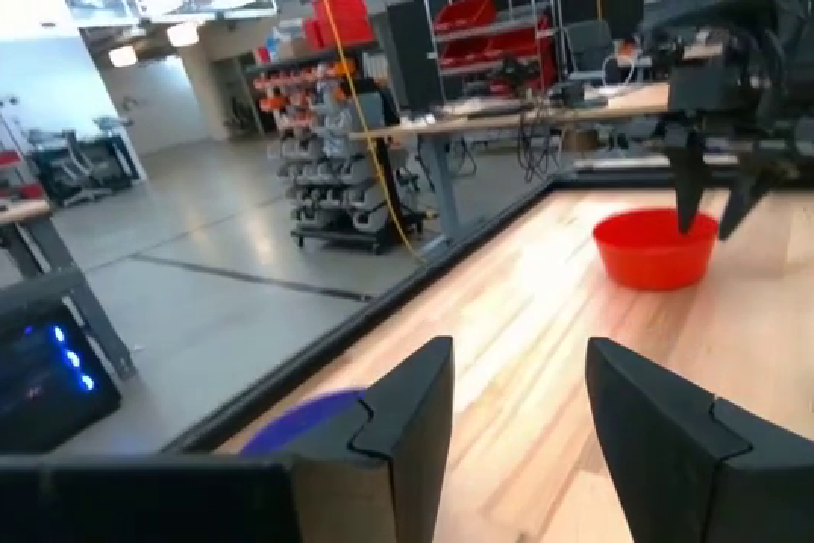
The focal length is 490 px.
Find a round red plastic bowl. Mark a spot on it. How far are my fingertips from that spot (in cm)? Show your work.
Where the fingertips would meet: at (524, 363), depth ≈ 11.0 cm
Round red plastic bowl: at (654, 258), depth ≈ 45.1 cm
Ahead = object depth - fingertip depth = 45.1 - 11.0 = 34.1 cm
Right of the fingertips ≈ 15.1 cm
Down from the fingertips ≈ -3.6 cm
Straight-line distance = √(ahead² + right² + down²) = √(34.1² + 15.1² + (-3.6)²) = 37.5 cm
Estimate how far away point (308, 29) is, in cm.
287.4
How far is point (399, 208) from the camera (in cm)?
316.2
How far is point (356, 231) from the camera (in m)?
3.22
